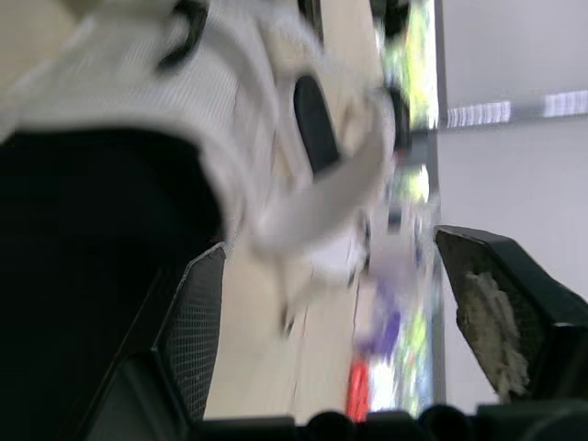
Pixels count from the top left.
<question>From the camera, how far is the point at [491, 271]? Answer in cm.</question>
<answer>About 7.3 centimetres from the camera.</answer>
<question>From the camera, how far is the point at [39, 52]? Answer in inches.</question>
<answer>Somewhere near 3.5 inches.</answer>
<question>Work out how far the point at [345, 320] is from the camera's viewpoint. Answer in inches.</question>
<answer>Close to 15.7 inches.</answer>
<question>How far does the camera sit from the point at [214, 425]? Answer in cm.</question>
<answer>Around 5.4 centimetres.</answer>
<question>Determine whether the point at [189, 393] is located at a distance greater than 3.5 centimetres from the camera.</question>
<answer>Yes.</answer>
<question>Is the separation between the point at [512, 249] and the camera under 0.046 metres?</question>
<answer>No.</answer>
